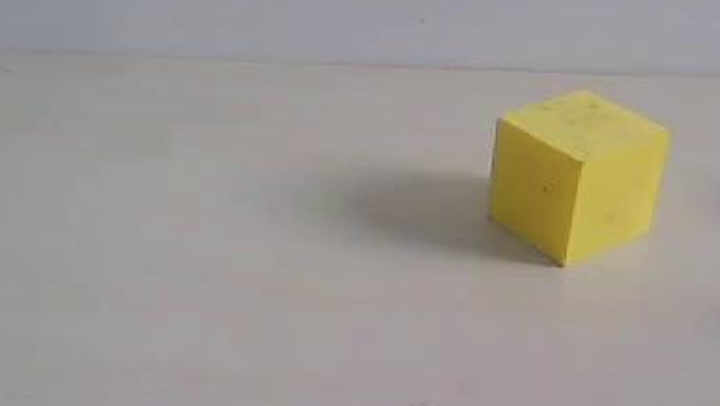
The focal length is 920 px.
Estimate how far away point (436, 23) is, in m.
0.642
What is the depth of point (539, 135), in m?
0.443
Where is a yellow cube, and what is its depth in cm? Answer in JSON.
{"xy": [578, 176], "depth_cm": 42.8}
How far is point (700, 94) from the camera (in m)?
0.619
